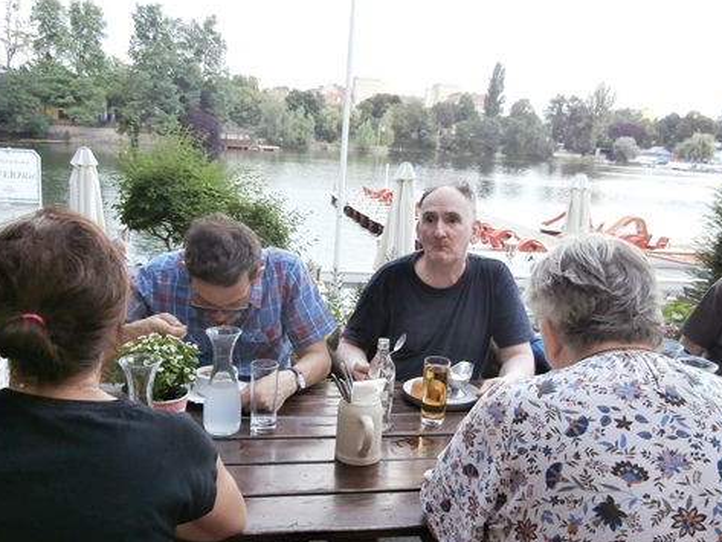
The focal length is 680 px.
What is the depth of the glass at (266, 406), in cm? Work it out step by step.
Opposite edges: (264, 359), (263, 434)
True span ≈ 15.7 cm
Span in the image = sqrt((264 - 263)^2 + (434 - 359)^2) = 75 px
Distance = focal length * true span / span in the image = 680 * 15.7 / 75 = 142.3 cm
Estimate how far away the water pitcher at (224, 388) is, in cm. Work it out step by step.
Opposite edges: (222, 325), (222, 437)
True span ≈ 23.1 cm
Span in the image = 437 - 325 = 112 px
Distance = focal length * true span / span in the image = 680 * 23.1 / 112 = 140.3 cm
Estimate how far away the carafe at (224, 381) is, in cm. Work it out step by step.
Opposite edges: (226, 325), (221, 437)
True span ≈ 23.1 cm
Span in the image = sqrt((226 - 221)^2 + (437 - 325)^2) = 112 px
Distance = focal length * true span / span in the image = 680 * 23.1 / 112 = 140.3 cm
